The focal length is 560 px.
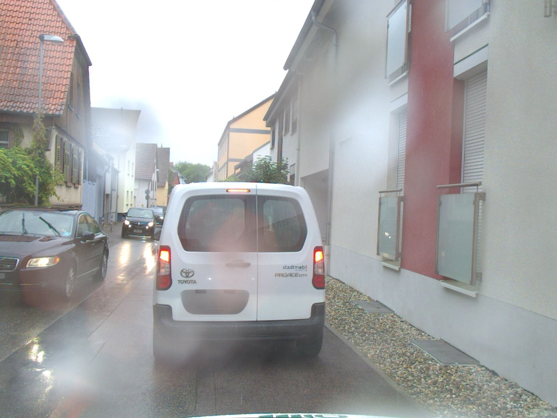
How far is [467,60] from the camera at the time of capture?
259 inches

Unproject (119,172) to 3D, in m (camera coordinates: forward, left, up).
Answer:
(47.00, 13.30, 2.93)

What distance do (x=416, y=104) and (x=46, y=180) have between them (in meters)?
13.3

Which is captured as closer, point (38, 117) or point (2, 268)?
point (2, 268)

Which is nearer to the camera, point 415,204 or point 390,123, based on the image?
point 415,204

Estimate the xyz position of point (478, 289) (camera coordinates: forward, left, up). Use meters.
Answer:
(6.23, -2.20, -0.84)

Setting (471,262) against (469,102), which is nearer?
(471,262)

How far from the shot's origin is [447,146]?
7088 millimetres

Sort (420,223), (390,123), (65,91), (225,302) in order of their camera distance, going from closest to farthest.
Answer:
(225,302) < (420,223) < (390,123) < (65,91)

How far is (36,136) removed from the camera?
17.3 meters

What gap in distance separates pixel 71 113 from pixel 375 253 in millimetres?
16157

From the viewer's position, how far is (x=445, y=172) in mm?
7152

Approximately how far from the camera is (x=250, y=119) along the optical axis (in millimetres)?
54269

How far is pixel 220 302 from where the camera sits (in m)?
5.39

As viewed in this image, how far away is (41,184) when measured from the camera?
17700mm

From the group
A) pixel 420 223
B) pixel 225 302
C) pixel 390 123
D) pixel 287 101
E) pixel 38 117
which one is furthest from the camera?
pixel 287 101

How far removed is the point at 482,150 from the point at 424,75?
189 cm

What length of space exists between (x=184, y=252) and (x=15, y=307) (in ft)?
14.6

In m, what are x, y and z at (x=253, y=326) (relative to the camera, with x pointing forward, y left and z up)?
(5.40, 0.24, -1.07)

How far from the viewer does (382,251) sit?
9.51 meters

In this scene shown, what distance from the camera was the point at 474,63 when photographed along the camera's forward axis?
6.45 meters

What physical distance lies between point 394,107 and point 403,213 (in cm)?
186

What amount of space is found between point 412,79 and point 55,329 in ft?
21.7
